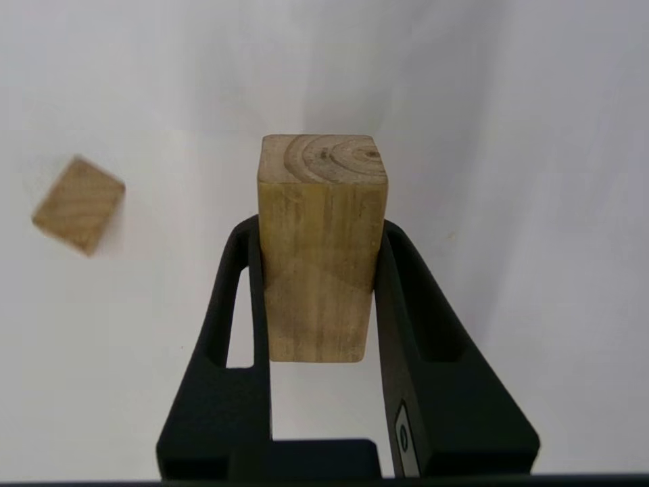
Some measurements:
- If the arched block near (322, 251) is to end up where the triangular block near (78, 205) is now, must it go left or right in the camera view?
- Left
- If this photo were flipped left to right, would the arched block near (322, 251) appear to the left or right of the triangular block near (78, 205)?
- Left
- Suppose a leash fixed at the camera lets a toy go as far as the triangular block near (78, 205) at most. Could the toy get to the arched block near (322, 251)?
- Yes
